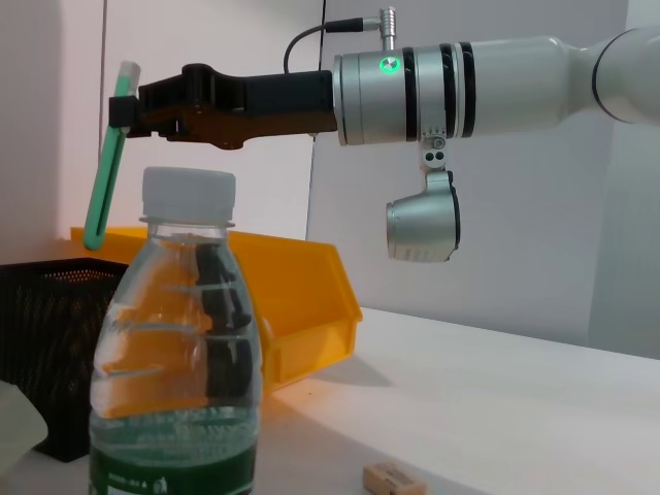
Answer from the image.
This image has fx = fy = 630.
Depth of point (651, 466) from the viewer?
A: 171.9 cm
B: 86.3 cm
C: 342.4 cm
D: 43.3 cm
D
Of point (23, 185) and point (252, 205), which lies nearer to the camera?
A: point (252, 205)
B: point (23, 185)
B
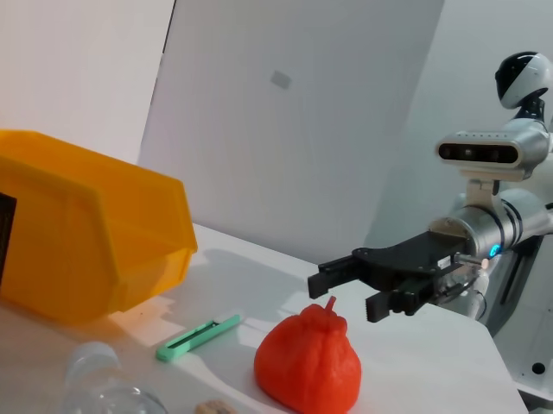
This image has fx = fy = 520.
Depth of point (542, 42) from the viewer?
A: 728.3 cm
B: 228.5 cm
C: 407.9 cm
B
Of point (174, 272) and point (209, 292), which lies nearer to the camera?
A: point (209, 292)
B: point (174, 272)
B
